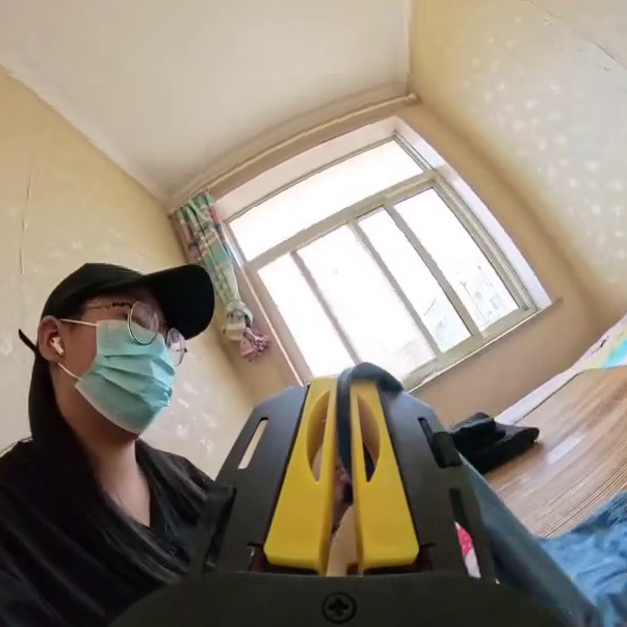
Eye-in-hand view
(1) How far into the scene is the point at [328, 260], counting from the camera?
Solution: 212.8 cm
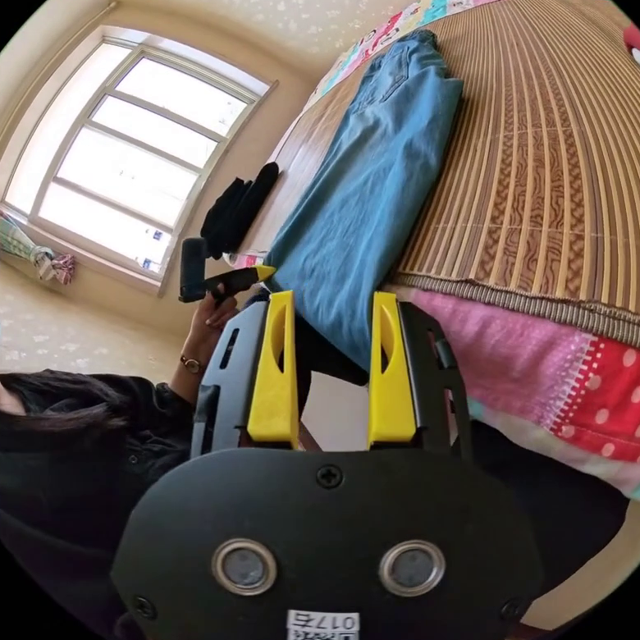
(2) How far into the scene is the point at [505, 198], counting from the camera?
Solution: 9.9 cm
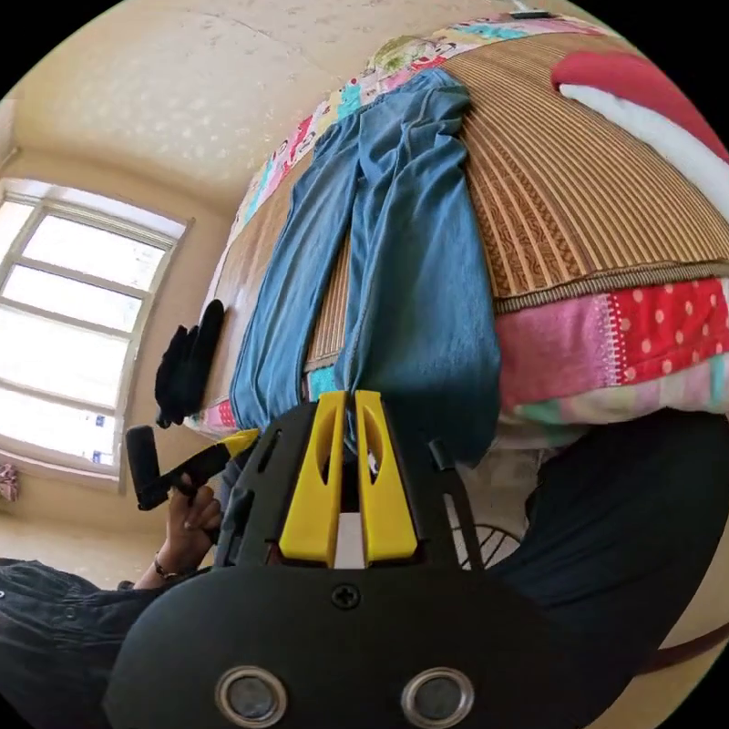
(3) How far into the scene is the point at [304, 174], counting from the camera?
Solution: 49.1 cm
